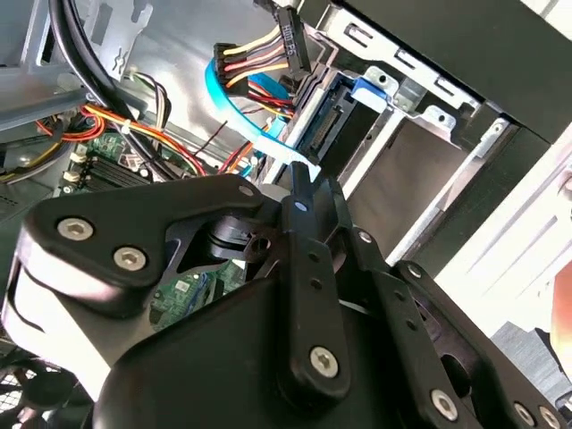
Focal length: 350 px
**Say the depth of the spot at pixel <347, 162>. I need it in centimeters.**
The depth is 18.6 cm.

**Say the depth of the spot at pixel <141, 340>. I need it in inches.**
It's roughly 2.6 in from the lens.

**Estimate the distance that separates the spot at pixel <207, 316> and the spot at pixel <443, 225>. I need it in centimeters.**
~14.6 cm

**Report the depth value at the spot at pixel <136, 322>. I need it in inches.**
Approximately 2.8 in.

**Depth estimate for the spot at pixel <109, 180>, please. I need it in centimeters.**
It's about 32.8 cm away.

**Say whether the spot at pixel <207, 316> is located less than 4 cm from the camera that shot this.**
No.

